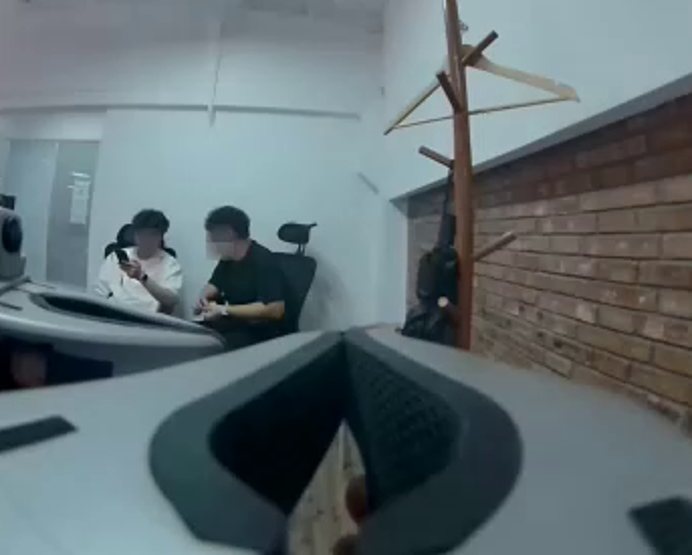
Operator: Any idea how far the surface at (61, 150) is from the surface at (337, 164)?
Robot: 8.5 ft
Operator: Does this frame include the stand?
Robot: yep
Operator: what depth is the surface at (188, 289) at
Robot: 7.4 ft
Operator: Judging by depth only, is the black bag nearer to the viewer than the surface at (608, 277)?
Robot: yep
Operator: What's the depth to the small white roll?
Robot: not in the image
